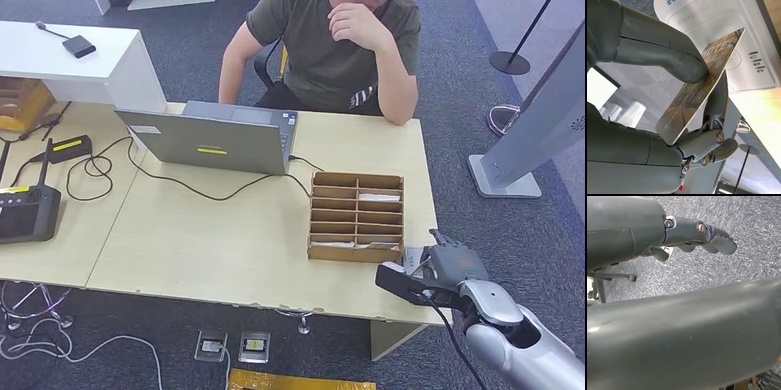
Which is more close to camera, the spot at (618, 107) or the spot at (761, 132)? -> The spot at (761, 132)
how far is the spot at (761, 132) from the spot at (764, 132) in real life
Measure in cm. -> 0.6 centimeters
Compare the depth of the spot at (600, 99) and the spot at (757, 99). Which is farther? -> The spot at (600, 99)
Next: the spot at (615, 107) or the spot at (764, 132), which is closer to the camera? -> The spot at (764, 132)
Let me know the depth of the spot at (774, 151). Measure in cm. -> 32.1 centimeters
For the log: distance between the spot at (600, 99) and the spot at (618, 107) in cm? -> 107.9 centimeters
